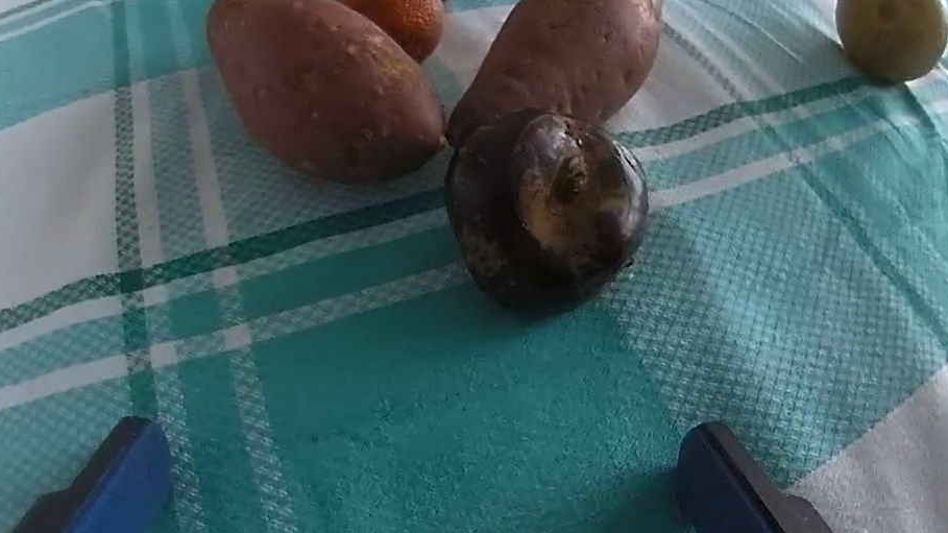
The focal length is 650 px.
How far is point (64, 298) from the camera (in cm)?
13.4
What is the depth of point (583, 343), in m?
0.127
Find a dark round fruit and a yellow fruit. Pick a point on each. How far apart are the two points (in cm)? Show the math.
Dark round fruit: pixel (545, 200), depth ≈ 12.1 cm
Yellow fruit: pixel (894, 26), depth ≈ 17.5 cm
Gap across the image ≈ 16.3 cm
Depth gap = 17.5 - 12.1 = 5.4 cm
Distance = √(gap across the image² + depth gap²) = √(16.3² + 5.4²) = 17.2 cm
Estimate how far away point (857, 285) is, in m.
0.133
